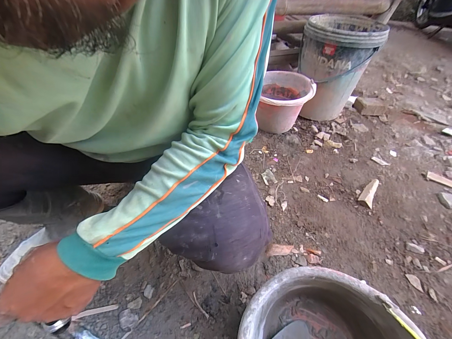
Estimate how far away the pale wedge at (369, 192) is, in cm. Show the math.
Edges: (377, 179), (368, 208)
True size ≈ 11.1 cm
Size in pixels = √((377 − 368)² + (208 − 179)²) = 30 px
Focal length ≈ 190 px
Distance = focal length × true size ÷ size in pixels = 190 × 11.1 ÷ 30 = 70.3 cm
